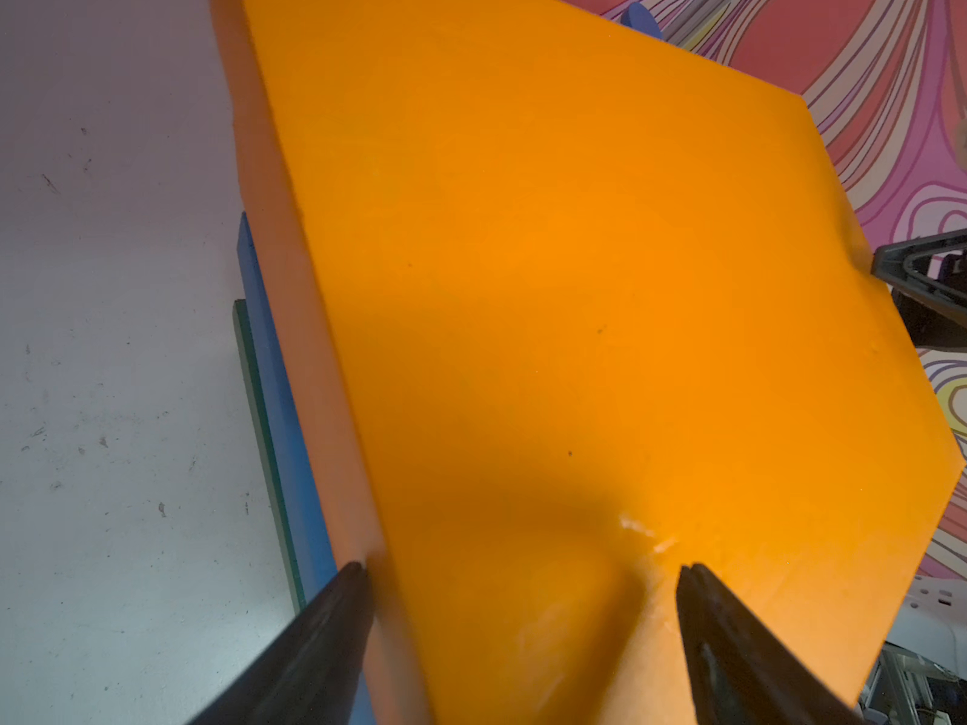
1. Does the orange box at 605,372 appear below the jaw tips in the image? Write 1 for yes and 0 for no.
0
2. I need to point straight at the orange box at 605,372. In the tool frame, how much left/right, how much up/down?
right: 0.023 m and up: 0.034 m
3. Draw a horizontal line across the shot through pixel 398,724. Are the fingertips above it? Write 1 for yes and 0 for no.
1
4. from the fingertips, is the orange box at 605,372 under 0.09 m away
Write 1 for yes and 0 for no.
1
